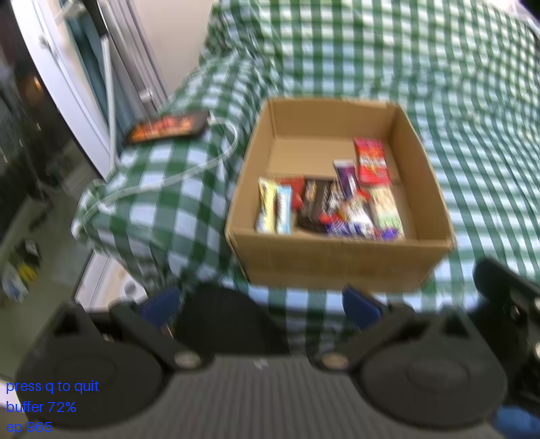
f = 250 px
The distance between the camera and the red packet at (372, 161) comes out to 17.9 in.
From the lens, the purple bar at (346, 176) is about 17.2 in away.
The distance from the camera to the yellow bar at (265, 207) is 15.5 in.
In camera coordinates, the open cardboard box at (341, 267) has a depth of 11.8 in.
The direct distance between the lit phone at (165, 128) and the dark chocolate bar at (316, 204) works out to 11.2 in.
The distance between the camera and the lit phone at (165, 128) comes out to 15.1 in.
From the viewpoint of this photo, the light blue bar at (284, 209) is 15.7 in away.
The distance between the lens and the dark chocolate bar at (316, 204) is 15.9 in.
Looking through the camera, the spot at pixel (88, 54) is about 21.7 in away.
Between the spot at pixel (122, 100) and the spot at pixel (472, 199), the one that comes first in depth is the spot at pixel (472, 199).
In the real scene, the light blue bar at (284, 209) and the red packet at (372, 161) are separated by 8.5 in, point to point.
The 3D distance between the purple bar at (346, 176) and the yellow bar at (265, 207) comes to 6.6 in.
